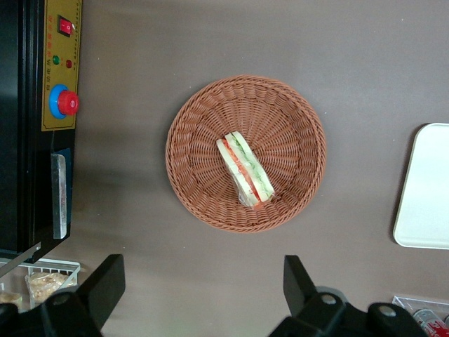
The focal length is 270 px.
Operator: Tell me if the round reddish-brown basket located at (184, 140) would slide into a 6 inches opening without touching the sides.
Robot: no
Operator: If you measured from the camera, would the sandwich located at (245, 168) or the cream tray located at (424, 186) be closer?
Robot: the sandwich
